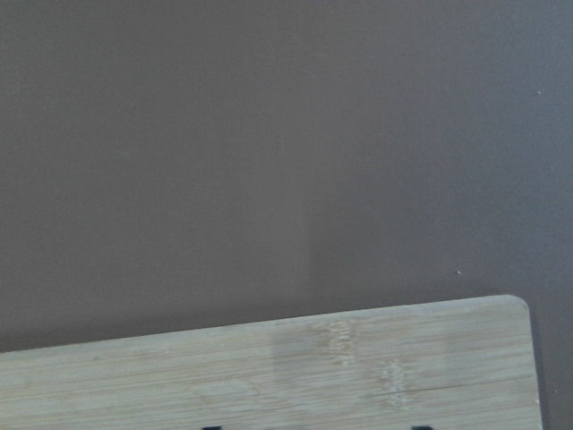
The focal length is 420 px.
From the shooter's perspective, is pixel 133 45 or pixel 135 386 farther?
pixel 133 45

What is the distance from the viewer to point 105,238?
0.655 feet

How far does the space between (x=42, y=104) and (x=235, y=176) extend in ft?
0.328

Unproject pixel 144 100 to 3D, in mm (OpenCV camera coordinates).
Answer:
(-69, -57, 202)

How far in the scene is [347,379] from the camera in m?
0.183

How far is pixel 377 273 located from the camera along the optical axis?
20.1 cm

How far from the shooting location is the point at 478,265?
0.202 metres

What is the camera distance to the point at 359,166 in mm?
202

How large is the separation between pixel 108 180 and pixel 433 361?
0.565 feet

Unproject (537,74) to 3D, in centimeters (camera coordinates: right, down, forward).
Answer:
(12.4, -7.1, 20.5)

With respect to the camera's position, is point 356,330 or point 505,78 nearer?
point 356,330

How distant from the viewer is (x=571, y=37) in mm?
206

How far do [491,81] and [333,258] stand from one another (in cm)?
11.7

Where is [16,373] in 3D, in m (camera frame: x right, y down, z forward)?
(-0.118, 0.068, 0.181)

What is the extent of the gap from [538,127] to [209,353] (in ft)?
0.624

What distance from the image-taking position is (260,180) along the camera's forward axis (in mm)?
202

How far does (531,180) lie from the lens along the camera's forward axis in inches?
8.01

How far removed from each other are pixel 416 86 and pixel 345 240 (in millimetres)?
83

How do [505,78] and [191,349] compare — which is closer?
[191,349]

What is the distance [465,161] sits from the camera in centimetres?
20.3

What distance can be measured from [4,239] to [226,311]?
11.2cm
